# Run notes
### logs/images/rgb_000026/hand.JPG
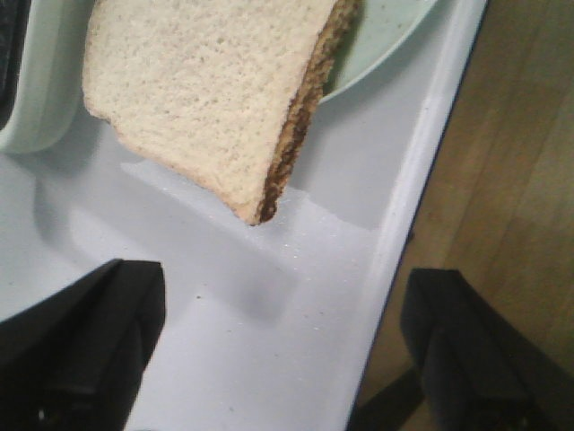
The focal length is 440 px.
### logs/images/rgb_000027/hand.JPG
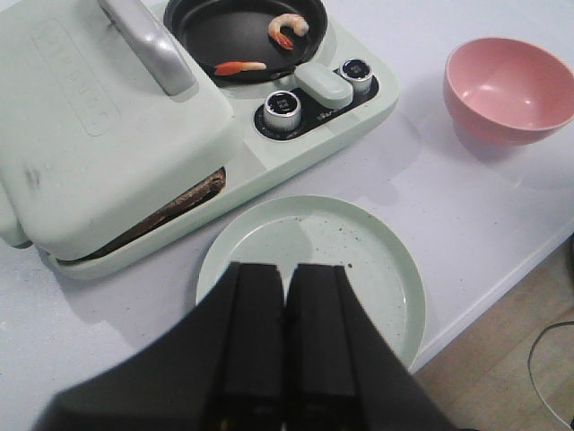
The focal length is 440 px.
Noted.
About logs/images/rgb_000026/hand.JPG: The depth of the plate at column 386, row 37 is 0.184 m.
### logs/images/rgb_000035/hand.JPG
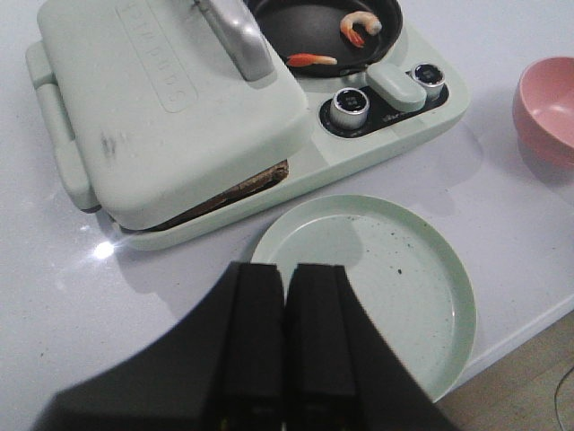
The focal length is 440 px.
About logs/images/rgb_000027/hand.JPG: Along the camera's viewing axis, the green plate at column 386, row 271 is 0.389 m out.
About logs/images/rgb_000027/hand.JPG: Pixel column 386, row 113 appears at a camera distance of 0.430 m.
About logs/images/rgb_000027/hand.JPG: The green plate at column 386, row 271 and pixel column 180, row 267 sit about 0.180 m from each other.
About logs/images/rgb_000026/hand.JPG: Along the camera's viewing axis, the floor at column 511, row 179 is 0.868 m out.
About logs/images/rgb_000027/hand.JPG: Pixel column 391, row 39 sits 0.564 m from the camera.
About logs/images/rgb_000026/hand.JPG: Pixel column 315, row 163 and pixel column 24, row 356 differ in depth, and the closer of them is pixel column 24, row 356.
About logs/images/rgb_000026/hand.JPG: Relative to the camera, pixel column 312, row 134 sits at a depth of 0.209 m.
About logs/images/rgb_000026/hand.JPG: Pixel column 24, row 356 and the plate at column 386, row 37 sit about 0.167 m from each other.
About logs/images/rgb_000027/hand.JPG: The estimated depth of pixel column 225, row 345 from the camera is 0.080 m.
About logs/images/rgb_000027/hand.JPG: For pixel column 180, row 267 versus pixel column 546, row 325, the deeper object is pixel column 546, row 325.
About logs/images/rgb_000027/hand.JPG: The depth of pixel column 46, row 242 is 0.288 m.
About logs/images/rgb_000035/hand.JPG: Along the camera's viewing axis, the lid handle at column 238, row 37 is 0.304 m out.
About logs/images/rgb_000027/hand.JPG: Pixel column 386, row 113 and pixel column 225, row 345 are 0.382 m apart.
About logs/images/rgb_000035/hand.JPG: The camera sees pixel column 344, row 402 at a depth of 0.070 m.
